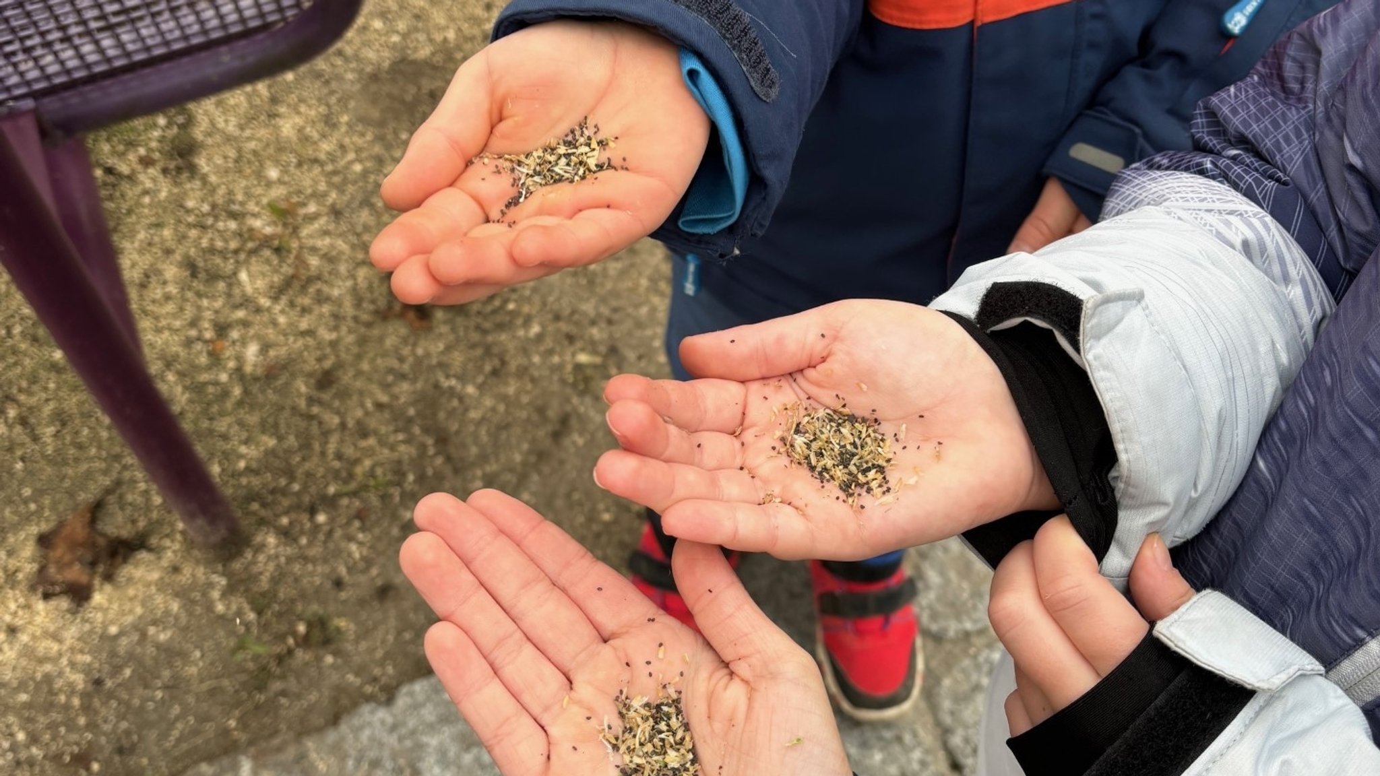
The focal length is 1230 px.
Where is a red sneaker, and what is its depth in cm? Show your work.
Location: (868, 644)
Endpoints: (823, 564), (887, 718)
Apparent size = sqrt((887 - 823)^2 + (718 - 564)^2) = 167 px
Real size ≈ 10.0 cm
Distance = focal length * real size / apparent size = 1230 * 10.0 / 167 = 73.7 cm
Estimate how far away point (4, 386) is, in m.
0.723
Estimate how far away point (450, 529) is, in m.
0.513
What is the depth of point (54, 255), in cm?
52.6
